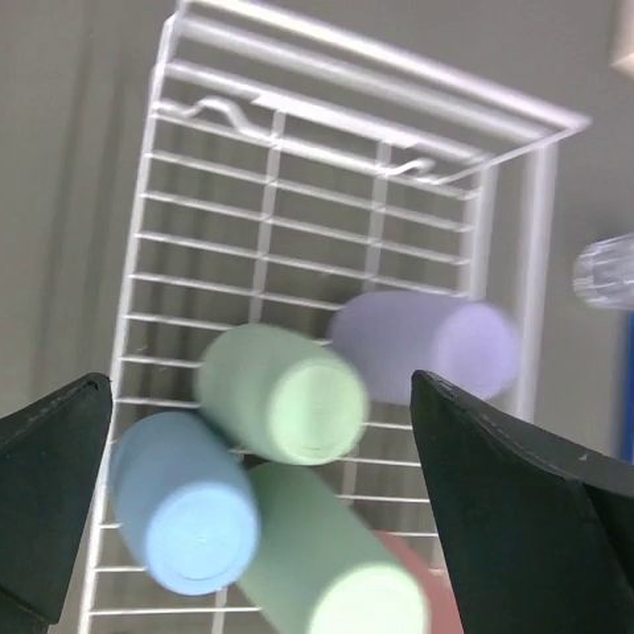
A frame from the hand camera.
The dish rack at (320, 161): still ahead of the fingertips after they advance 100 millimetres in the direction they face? yes
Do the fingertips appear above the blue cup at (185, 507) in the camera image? Yes.
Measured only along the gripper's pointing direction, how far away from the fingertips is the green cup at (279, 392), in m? 0.046 metres.
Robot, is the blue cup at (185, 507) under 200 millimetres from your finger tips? yes
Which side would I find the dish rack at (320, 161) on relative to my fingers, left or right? Right, as far as I can tell.
